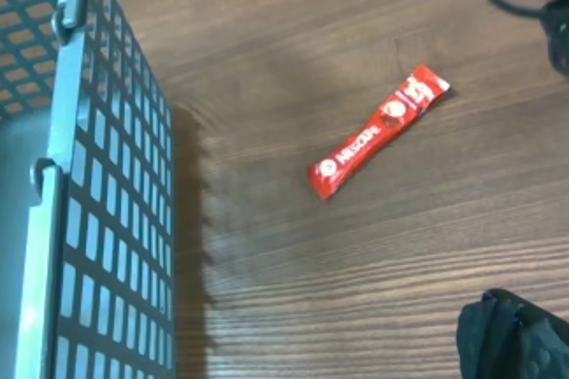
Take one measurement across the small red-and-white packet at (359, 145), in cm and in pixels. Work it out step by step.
Real span ≈ 15.2 cm
Edge pixels: (315, 187), (436, 76)
Span in pixels = √((436 - 315)² + (187 - 76)²) = 164 px
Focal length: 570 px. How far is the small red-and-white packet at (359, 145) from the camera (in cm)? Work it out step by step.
Depth = focal length · real span / span in pixels = 570 · 15.2 / 164 = 52.8 cm
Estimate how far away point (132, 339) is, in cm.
37.3
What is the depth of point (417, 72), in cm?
53.0
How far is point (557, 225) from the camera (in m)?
0.440
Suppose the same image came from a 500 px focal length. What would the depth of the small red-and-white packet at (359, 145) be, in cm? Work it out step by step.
Depth = focal length · real span / span in pixels = 500 · 15.2 / 164 = 46.3 cm
